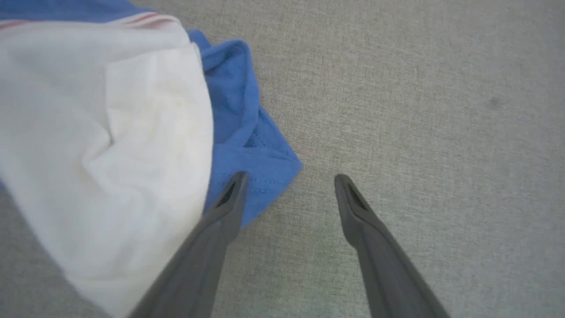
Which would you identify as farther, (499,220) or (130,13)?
(499,220)

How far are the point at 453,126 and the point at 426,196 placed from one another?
5.3 centimetres

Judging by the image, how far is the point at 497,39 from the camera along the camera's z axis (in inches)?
6.50

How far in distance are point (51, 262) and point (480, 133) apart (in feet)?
0.91

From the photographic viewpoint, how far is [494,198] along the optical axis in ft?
0.46

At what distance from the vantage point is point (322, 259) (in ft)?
0.41

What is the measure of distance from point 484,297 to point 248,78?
19.9 centimetres

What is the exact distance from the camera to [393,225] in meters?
0.13

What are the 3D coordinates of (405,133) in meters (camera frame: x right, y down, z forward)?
(0.080, -0.016, 0.140)

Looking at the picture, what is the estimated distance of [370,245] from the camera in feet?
0.23

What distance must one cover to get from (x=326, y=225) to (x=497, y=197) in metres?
0.12

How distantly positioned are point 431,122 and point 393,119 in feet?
0.09

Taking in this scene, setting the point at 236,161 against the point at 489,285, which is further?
the point at 489,285

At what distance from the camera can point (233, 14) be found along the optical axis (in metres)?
0.14

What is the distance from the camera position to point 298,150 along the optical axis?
13.1 centimetres

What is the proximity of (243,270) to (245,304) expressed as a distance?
0.02 meters

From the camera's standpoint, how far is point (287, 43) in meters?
0.14

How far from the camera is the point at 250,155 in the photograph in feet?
0.37

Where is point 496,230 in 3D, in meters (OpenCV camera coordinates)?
(0.142, 0.049, 0.138)

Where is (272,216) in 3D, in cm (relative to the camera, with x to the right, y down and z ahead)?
(-0.6, 3.4, 12.5)
